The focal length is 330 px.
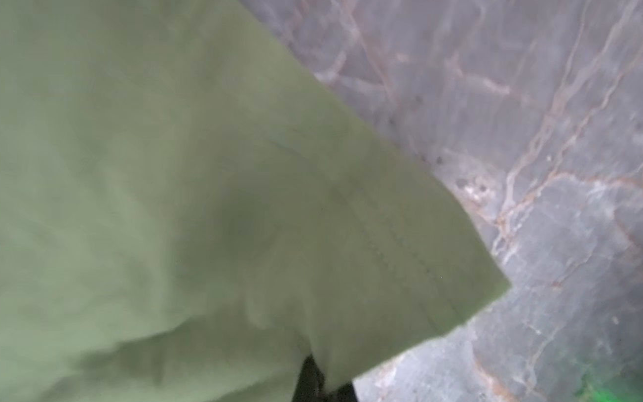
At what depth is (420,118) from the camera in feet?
0.353

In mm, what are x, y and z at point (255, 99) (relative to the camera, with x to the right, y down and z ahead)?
(-22, -31, 108)

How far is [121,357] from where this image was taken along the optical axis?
0.384 ft

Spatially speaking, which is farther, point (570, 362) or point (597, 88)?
point (570, 362)

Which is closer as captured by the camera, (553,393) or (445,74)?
(445,74)

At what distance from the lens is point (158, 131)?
0.107 m

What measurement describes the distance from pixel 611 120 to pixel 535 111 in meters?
0.025

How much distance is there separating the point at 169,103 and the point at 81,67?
0.093 feet

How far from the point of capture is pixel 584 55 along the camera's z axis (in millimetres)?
101

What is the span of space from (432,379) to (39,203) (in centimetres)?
14.8

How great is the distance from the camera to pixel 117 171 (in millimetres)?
108

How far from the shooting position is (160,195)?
11.0 centimetres

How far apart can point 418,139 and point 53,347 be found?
0.455ft

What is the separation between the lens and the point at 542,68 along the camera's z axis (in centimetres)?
10.2

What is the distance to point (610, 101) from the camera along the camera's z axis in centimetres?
10.3

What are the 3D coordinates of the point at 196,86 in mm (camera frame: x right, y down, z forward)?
(-40, -35, 107)

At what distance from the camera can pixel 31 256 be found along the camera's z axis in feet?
0.369

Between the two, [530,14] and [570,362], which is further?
[570,362]

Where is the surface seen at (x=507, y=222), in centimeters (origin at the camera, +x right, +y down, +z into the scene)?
(6.4, 0.7, 11.3)

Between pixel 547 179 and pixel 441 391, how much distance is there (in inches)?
3.25
